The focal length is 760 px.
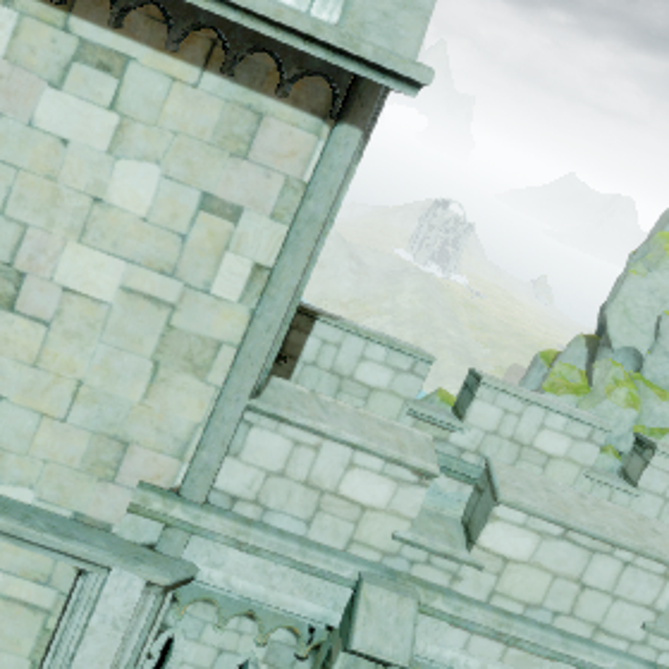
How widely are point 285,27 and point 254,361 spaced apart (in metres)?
3.38

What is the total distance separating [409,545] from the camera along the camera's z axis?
8.88 metres

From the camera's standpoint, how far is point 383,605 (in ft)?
28.1

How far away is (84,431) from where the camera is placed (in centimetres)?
812

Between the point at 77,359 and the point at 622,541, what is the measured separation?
6.12 meters

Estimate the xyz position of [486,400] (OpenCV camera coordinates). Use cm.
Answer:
(230, 88, 1217)

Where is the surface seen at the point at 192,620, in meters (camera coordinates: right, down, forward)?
(-1.59, 3.03, 9.23)

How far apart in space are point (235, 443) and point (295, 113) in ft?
11.4

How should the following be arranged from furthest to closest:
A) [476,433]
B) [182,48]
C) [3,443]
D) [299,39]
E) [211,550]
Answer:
[476,433]
[211,550]
[3,443]
[182,48]
[299,39]

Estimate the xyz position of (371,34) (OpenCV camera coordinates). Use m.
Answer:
(0.33, -2.63, 6.33)

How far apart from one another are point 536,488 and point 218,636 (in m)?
3.90

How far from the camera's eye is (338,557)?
871 centimetres

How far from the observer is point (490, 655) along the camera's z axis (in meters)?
9.42

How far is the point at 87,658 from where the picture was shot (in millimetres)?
8661

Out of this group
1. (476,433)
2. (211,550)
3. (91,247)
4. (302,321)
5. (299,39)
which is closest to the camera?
(299,39)

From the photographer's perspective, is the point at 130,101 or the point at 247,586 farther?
the point at 247,586

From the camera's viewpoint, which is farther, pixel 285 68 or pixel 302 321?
pixel 302 321

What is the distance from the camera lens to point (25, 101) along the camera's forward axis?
22.6ft

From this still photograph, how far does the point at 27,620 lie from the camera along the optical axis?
29.0 feet

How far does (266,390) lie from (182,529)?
1.64m

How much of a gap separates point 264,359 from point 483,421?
5.37m

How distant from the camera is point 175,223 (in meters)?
7.42

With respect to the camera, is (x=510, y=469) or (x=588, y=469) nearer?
(x=510, y=469)
